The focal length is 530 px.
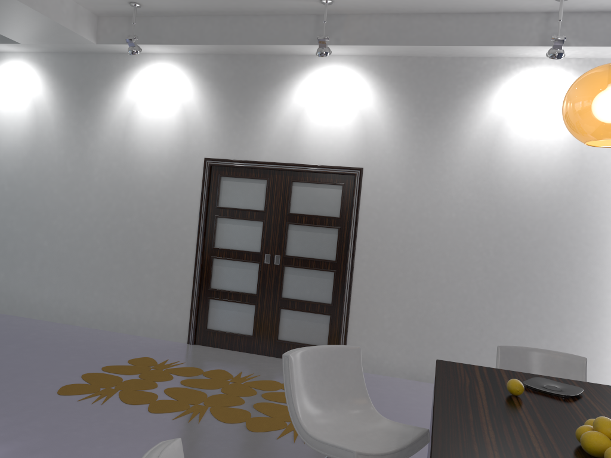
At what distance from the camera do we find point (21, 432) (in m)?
3.25

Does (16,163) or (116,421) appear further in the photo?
(16,163)

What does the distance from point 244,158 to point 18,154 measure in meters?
2.94

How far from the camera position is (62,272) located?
6.26 metres

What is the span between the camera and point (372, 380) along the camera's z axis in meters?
5.08

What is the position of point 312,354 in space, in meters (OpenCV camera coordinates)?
(0.04, 0.64, 2.70)

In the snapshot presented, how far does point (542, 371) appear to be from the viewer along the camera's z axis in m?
3.22

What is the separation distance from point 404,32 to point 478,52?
72cm

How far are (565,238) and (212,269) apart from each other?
3.57m

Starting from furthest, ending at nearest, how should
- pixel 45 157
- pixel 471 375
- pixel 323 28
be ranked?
pixel 45 157
pixel 323 28
pixel 471 375

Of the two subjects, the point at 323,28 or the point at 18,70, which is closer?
the point at 323,28

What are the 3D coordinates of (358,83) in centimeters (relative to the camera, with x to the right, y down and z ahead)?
(54, -148, 540)

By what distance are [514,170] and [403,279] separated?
4.84ft

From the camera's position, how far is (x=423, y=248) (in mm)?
5213

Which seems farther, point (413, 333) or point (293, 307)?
point (293, 307)

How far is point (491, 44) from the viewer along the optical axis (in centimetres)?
480

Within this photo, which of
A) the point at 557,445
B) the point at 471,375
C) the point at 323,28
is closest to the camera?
the point at 557,445

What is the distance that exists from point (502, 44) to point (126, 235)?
4.39 meters

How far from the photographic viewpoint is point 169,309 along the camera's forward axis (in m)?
5.90

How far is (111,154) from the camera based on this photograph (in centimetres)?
612

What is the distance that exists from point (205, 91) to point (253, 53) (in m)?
0.68

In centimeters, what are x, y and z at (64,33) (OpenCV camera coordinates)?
(-254, -206, 558)

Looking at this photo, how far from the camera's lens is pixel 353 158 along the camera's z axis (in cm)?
540
